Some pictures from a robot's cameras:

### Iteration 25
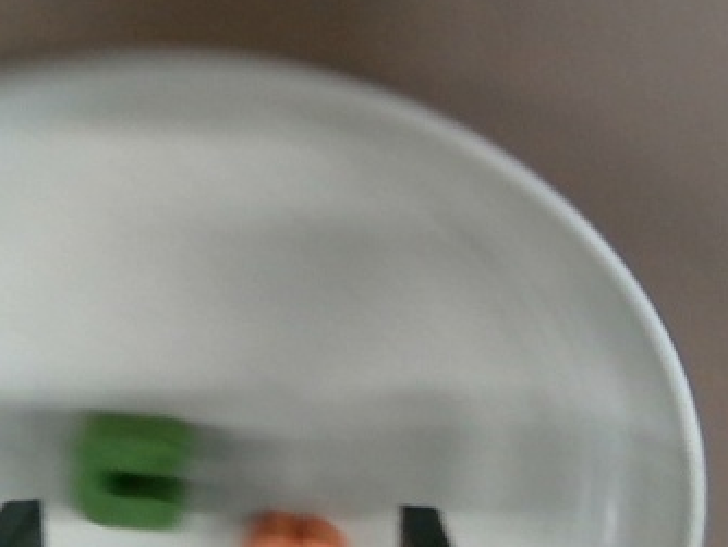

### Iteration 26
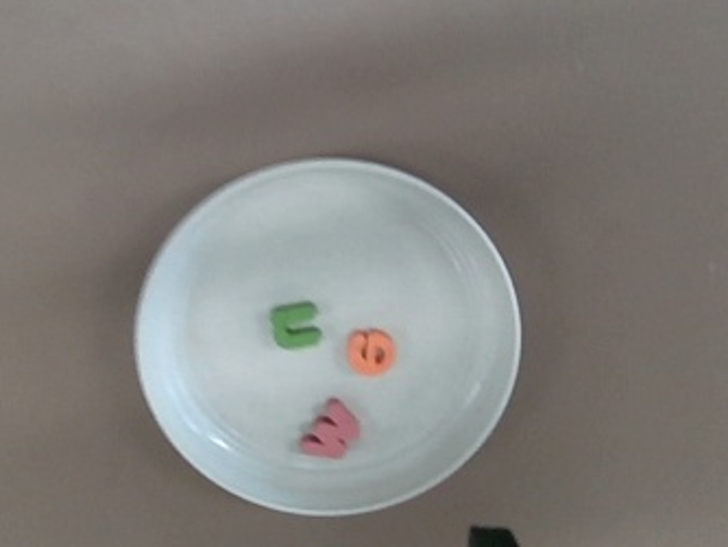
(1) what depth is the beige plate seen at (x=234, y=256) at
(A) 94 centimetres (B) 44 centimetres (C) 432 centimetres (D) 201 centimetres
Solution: B
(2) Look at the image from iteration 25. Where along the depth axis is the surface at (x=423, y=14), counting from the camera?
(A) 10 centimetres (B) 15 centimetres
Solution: B
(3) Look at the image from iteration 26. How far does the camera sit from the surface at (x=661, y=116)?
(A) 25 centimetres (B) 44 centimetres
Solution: B
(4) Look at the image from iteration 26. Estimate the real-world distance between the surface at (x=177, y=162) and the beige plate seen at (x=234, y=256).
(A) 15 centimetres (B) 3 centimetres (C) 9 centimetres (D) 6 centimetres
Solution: D
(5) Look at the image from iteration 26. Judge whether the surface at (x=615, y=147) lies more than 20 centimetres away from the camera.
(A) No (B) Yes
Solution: B
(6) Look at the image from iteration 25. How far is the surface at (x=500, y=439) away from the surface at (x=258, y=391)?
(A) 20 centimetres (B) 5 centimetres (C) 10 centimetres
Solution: B
